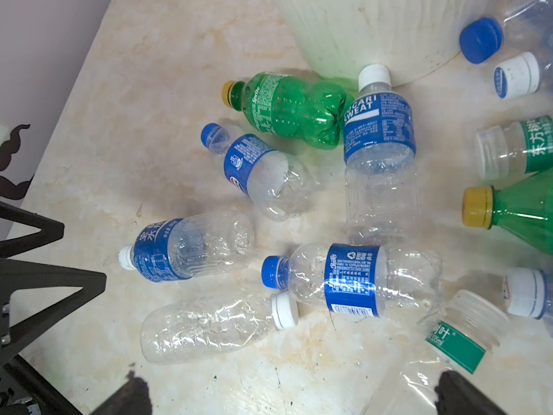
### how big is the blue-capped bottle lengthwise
15.4 centimetres.

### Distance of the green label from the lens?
21.2 centimetres.

